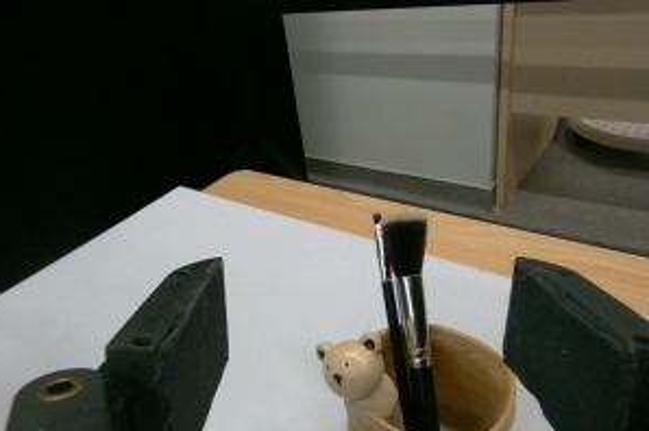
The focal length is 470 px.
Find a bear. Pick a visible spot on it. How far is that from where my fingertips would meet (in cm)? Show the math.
Where the fingertips would meet: pixel (363, 288), depth ~ 11.2 cm
Bear: pixel (356, 379), depth ~ 19.9 cm
Ahead = object depth - fingertip depth = 19.9 - 11.2 = 8.7 cm
Right of the fingertips ~ 0.4 cm
Down from the fingertips ~ 4.4 cm
Total distance = sqrt(ahead**2 + right**2 + down**2) = sqrt(8.7**2 + 0.4**2 + 4.4**2) = 9.8 cm
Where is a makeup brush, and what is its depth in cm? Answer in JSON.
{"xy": [406, 225], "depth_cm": 23.2}
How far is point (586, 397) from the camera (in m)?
0.078
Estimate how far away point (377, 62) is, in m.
1.484
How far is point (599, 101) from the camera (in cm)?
122.6
